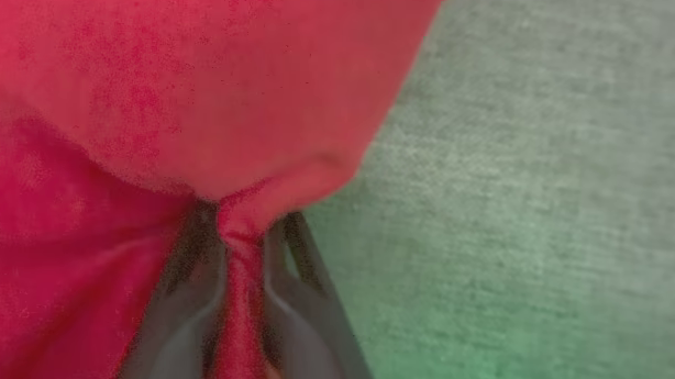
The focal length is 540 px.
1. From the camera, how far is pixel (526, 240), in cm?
About 9.9 cm from the camera.
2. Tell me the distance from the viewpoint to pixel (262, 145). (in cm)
That's 8.7 cm.
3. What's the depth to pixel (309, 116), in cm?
It's 8.7 cm away.
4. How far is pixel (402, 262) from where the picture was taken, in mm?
The depth is 97 mm.
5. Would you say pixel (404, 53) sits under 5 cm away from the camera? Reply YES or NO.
NO.
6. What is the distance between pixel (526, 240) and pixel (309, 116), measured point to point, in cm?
Roughly 4.2 cm.
